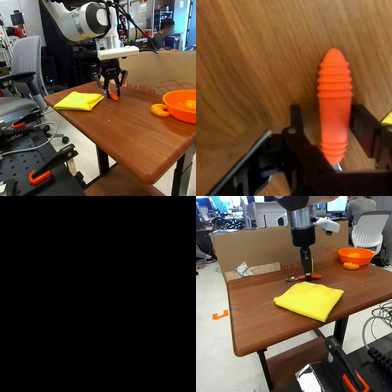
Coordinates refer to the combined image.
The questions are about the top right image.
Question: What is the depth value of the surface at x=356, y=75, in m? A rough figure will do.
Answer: about 0.17 metres

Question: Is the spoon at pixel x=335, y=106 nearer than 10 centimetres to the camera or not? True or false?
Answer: false

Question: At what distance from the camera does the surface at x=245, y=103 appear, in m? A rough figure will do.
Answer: about 0.17 metres

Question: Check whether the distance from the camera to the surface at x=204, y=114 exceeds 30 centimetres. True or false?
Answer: false

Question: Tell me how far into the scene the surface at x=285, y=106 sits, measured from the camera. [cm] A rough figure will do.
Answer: about 17 centimetres

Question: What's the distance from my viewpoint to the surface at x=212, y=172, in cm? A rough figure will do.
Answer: about 9 centimetres

